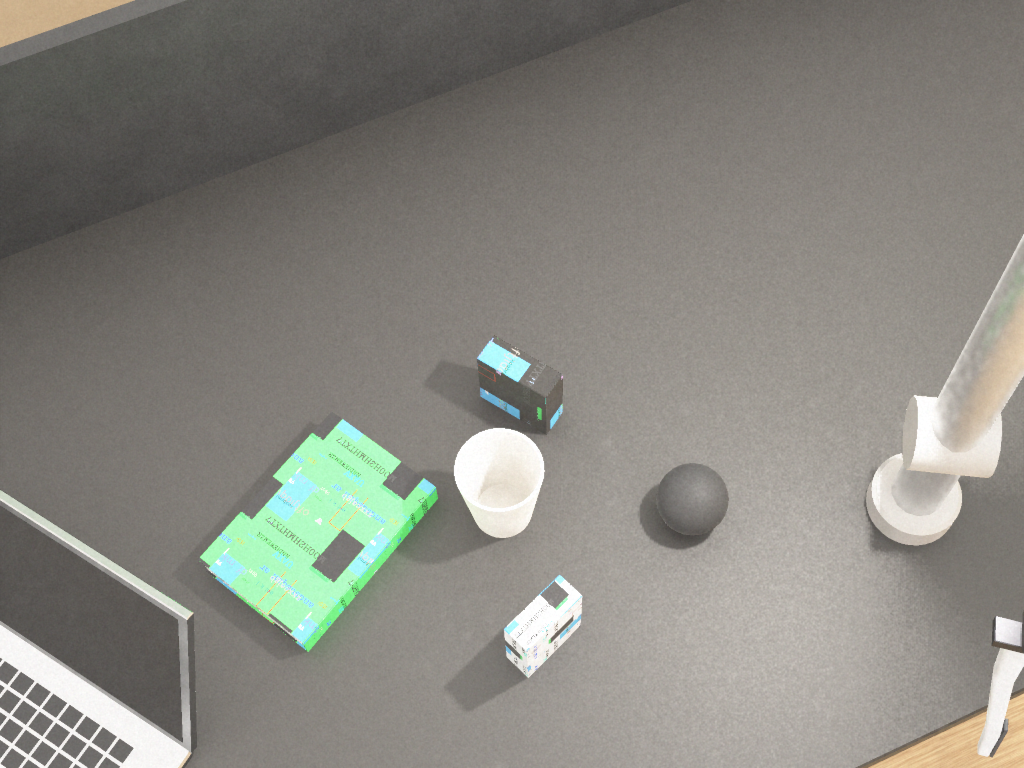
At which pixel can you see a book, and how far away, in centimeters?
(319, 530), 136.2 centimeters

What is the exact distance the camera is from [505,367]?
1.37 metres

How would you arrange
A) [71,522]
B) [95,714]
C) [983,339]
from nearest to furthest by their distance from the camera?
[983,339] → [95,714] → [71,522]

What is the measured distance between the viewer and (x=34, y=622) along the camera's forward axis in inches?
51.18

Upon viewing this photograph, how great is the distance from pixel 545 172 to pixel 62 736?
2.422ft

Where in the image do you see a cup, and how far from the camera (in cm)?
(500, 480), 139.9 cm

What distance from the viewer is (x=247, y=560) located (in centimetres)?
135.1

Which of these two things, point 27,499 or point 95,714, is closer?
point 95,714

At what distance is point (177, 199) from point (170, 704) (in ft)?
1.85

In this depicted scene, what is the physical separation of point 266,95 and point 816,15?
62.2cm

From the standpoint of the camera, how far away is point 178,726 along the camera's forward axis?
127.1 centimetres

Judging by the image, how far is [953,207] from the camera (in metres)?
1.53

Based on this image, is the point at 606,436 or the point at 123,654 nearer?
the point at 123,654

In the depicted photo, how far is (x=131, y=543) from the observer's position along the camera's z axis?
139.3 cm

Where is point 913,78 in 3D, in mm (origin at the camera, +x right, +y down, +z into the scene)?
(438, -333, 1606)

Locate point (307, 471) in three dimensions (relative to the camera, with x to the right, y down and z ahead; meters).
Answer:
(-0.193, 0.083, 1.388)

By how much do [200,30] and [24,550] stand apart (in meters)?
0.51

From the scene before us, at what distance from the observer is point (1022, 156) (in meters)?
1.56

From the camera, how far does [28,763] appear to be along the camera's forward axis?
1.29 meters
